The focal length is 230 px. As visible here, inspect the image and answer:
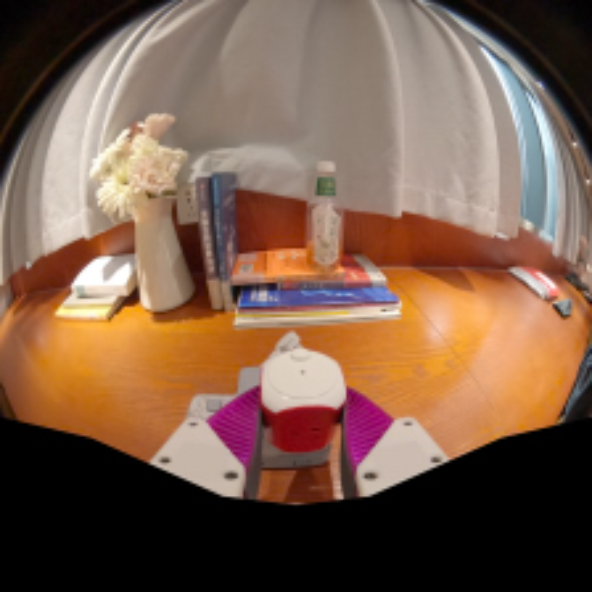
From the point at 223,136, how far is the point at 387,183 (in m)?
0.37

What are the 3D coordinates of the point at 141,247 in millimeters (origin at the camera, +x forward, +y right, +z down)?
(361, -296, -92)

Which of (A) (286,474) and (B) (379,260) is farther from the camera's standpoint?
(B) (379,260)

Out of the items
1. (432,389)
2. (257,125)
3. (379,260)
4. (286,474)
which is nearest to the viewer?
(286,474)

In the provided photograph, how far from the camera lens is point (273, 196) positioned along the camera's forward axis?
1.595 ft

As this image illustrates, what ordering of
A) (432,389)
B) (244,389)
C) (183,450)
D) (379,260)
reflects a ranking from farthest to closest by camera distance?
(379,260) > (432,389) > (244,389) > (183,450)

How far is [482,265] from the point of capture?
2.061 feet

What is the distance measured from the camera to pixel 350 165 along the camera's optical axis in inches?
15.55

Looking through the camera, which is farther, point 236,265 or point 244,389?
point 236,265

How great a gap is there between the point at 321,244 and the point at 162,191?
0.903ft

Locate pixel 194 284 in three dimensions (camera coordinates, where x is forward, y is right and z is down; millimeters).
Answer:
(471, -223, -25)

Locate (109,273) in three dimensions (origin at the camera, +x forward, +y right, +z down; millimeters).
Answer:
(422, -456, -53)

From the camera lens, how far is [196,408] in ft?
0.65

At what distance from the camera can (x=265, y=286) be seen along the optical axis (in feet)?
1.43

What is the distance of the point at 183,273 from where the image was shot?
0.43m

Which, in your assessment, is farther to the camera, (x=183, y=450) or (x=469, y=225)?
(x=469, y=225)

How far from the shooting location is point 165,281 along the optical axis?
392mm

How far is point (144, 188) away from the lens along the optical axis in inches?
9.82

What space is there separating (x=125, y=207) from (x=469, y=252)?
897 mm

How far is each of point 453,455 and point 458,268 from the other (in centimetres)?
63.9

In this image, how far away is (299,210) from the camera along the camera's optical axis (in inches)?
19.97

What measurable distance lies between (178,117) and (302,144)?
311 mm

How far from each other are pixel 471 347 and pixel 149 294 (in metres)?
0.61
